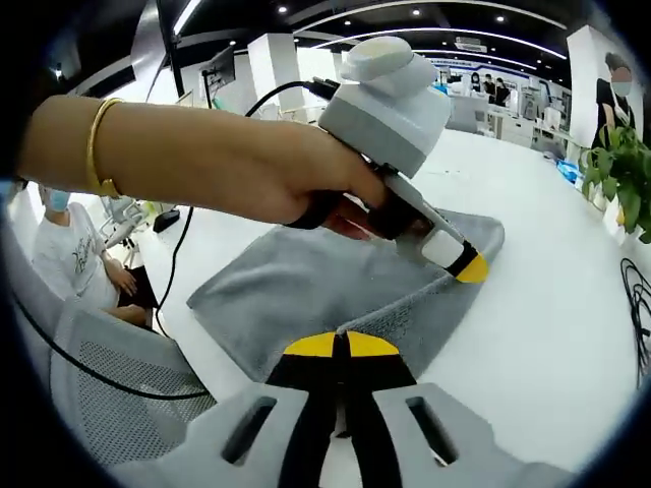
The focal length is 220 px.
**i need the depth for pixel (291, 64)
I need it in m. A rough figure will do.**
3.75 m.

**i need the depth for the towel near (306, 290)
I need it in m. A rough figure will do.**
0.25 m.

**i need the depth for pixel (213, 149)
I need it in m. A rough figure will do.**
0.08 m.

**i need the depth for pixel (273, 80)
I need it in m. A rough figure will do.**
3.59 m.

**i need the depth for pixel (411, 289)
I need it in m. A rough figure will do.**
0.23 m.

